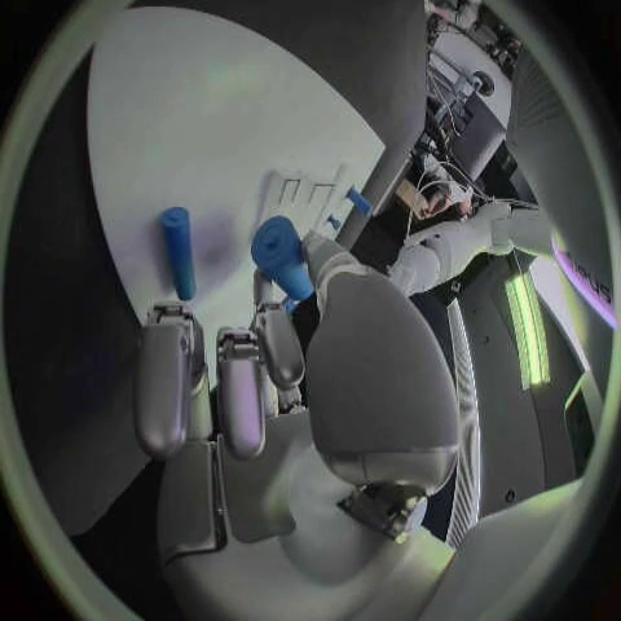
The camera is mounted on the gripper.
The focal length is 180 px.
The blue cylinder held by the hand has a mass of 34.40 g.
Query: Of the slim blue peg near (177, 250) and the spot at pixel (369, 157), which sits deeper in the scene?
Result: It would be the spot at pixel (369, 157).
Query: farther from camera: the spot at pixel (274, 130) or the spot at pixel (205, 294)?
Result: The spot at pixel (205, 294) is further away.
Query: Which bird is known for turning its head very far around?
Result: The owl
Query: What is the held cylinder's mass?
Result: 34.40 g
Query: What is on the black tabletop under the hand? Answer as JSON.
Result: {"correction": "the tabletop is white, not black", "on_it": ["blue cylinder", "white slotted object"]}
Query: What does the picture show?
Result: A grey robotic hand holds a blue cylindrical object over a white surface, with another blue cylinder nearby and a cluttered room in the background.
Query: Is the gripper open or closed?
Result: It is closed around a blue cylinder.
